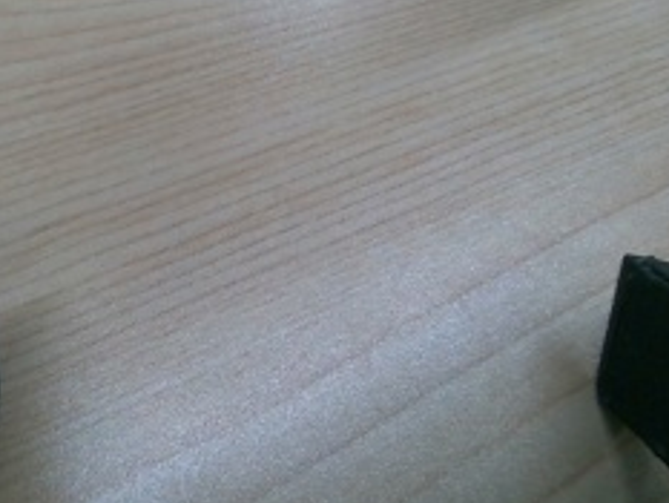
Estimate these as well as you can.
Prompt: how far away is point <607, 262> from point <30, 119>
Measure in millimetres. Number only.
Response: 112

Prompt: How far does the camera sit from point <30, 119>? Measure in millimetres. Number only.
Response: 115

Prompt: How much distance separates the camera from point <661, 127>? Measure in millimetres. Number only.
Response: 137

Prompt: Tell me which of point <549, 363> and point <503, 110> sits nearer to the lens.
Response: point <549, 363>

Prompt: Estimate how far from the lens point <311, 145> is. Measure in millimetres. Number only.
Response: 123

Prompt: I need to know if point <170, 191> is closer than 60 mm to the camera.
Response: nope

